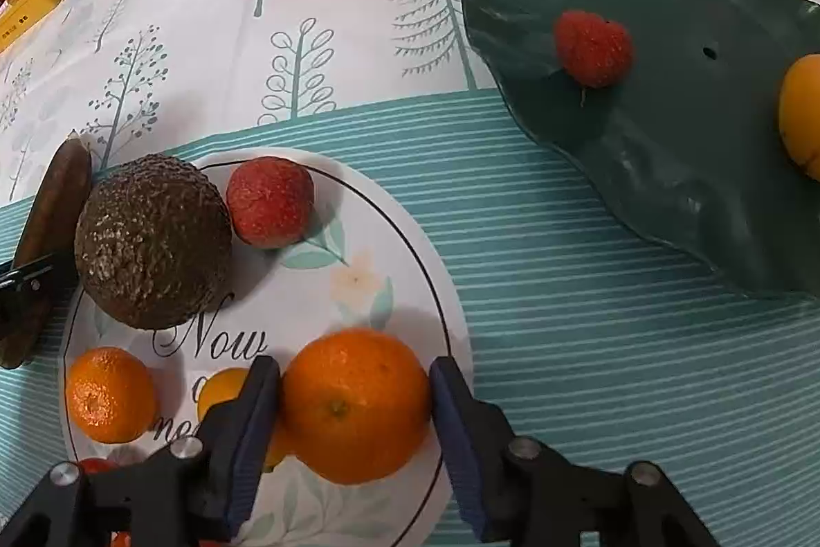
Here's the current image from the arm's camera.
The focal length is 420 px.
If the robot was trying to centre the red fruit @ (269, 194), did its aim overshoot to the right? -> yes
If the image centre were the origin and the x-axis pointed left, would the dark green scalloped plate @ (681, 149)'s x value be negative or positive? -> negative
